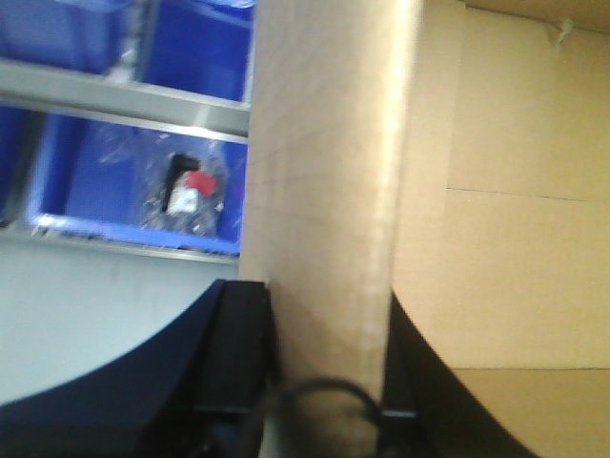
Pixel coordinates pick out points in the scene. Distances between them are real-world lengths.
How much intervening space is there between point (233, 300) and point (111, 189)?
98.7 cm

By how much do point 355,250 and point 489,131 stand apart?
0.988 feet

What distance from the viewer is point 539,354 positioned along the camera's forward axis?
35.2 centimetres

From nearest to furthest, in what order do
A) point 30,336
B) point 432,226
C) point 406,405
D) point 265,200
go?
point 406,405, point 265,200, point 432,226, point 30,336

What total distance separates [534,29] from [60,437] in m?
0.390

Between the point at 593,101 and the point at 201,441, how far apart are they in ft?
1.295

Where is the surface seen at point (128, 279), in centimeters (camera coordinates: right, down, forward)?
(-41.3, 18.1, 118.7)

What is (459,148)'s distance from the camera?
334 mm

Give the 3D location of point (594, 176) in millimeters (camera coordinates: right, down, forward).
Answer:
(231, -23, 364)

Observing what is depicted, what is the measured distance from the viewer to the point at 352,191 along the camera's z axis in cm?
7.7

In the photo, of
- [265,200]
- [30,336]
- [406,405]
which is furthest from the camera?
[30,336]

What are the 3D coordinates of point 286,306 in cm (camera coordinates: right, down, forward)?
(-0.1, 2.1, 10.0)

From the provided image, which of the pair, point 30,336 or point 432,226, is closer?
point 432,226

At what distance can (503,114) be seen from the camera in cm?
34.1

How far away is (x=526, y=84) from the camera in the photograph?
0.345 metres

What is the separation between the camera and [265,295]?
112 mm

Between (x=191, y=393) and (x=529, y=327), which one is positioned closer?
(x=191, y=393)

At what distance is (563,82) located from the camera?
0.353m

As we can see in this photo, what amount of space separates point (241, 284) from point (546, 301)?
31.4 cm

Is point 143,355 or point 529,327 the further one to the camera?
point 529,327

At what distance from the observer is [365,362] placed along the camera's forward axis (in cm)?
7.2

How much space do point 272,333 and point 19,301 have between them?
1256 millimetres

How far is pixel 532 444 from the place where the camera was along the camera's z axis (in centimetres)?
25.6
